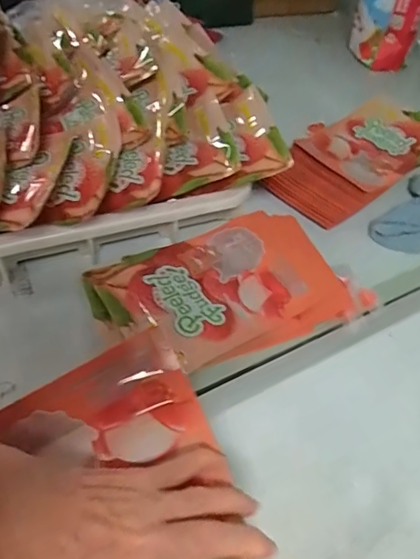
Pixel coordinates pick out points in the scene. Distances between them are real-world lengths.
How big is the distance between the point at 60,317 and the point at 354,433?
33.0cm

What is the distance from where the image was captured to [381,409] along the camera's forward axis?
0.456 m

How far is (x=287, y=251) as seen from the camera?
546mm

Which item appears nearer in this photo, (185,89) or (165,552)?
(165,552)

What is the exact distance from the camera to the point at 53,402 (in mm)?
329

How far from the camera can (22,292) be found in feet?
1.685

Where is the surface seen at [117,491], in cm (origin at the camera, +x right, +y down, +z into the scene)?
(-5.6, 12.9, 28.2)

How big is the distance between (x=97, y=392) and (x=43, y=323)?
193mm

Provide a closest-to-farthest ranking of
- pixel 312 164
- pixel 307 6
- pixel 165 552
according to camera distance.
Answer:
pixel 165 552 < pixel 312 164 < pixel 307 6

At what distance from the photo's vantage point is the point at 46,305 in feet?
1.663

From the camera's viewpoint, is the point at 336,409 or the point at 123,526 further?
the point at 336,409

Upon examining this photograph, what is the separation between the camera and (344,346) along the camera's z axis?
19.23 inches

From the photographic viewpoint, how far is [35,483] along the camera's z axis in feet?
0.891

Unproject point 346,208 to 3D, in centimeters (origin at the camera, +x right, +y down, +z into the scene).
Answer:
(19.9, -10.4, 63.1)

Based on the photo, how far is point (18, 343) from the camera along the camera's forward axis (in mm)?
482

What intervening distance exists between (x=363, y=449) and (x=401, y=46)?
2.939 feet

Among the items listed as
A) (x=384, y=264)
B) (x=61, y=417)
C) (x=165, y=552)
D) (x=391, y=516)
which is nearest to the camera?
(x=165, y=552)

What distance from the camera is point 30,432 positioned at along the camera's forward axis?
1.074 ft

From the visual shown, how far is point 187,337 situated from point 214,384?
54 millimetres

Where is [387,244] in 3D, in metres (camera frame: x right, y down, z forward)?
(0.249, -0.049, 0.605)

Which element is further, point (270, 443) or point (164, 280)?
point (164, 280)

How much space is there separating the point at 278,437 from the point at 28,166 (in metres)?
0.389

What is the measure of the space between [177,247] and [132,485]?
0.312 m
